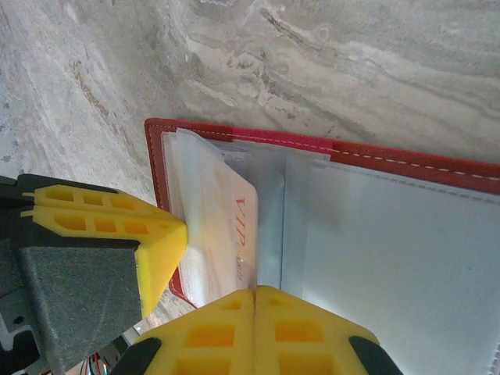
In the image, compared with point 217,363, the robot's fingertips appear higher.
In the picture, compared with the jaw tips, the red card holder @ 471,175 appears higher.
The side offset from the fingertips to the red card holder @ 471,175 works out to 4.6 centimetres to the right.
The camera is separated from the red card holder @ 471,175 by 6.5 centimetres.
